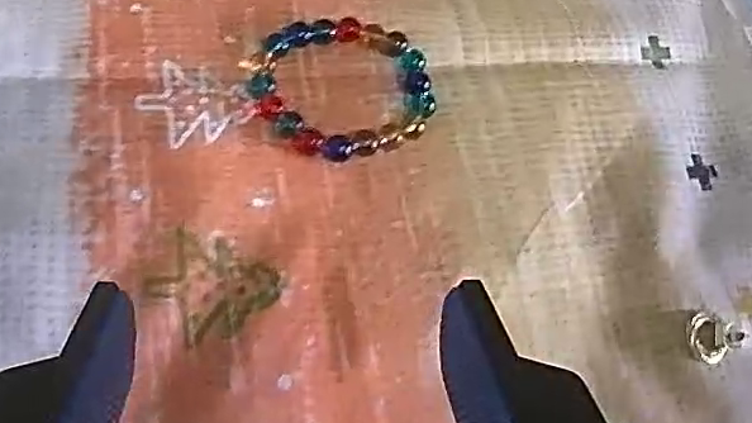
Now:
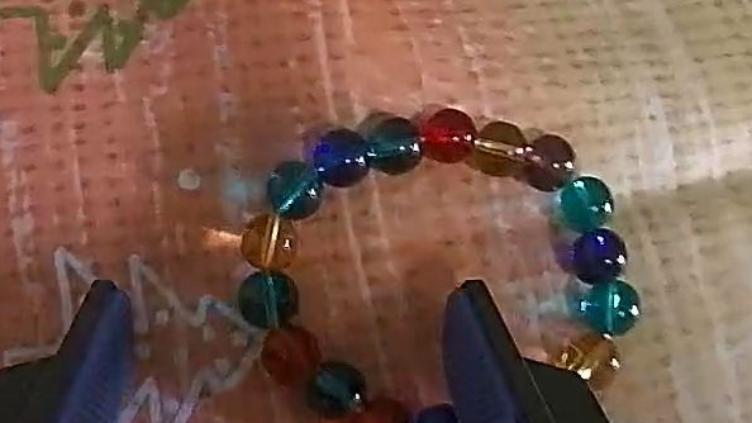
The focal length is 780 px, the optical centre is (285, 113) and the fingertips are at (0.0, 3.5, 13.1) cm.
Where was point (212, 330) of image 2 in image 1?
[235, 99]
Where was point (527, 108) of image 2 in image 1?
[389, 22]
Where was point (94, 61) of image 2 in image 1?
out of view
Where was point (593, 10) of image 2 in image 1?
out of view
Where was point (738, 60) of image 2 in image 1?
[508, 14]
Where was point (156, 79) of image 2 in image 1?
out of view
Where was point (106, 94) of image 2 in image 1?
[192, 2]
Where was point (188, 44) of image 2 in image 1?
out of view
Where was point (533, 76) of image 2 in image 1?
[395, 9]
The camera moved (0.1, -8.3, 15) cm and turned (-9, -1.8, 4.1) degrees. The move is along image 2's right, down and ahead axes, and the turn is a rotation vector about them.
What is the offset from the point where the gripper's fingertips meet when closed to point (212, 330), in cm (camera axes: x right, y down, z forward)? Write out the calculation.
Same point in image 1: (235, 99)
Lens distortion: small
Without the rotation = (235, 99) rotated by (9, 1.8, -4.1) degrees = (254, -22)
Parallax in y = -22 - 330 = -352 px
Pixels from centre = -22 - 113 = -135 px
Depth = (focal length · move down - pixels from centre · move ahead) / parallax = (780 · (-8.3) - (-135) · 15) / (-352) = (-6474 - (-2025)) / (-352) = -4449 / (-352) = 12.6 cm
Right of the camera = (x - centre x) · depth / focal length = (212 - 285) · 12.6 / 780 = -1.2 cm
Down from the camera = (y - centre y) · depth / focal length = (330 - 113) · 12.6 / 780 = 3.5 cm
From the fingertips = (right, down, depth) - fingertips = (-1.2, 3.5, 12.6) - (0.0, 3.5, 13.1) = (-1.2, 0.0, -0.5) cm
Between the fingers? yes
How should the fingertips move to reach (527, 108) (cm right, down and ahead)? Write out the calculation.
Same point in image 1: (389, 22)
Lens distortion: small
Without the rotation = (389, 22) rotated by (9, 1.8, -4.1) degrees = (406, -115)
Parallax in y = -115 - 108 = -223 px
Pixels from centre = -115 - 113 = -228 px
Depth = (focal length · move down - pixels from centre · move ahead) / parallax = (780 · (-8.3) - (-228) · 15) / (-223) = (-6474 - (-3420)) / (-223) = -3054 / (-223) = 13.7 cm
Right of the camera = (x - centre x) · depth / focal length = (527 - 285) · 13.7 / 780 = 4.3 cm
Down from the camera = (y - centre y) · depth / focal length = (108 - 113) · 13.7 / 780 = -0.1 cm
From the fingertips = (right, down, depth) - fingertips = (4.3, -0.1, 13.7) - (0.0, 3.5, 13.1) = (4.3, -3.6, 0.6) cm
Between the fingers? no
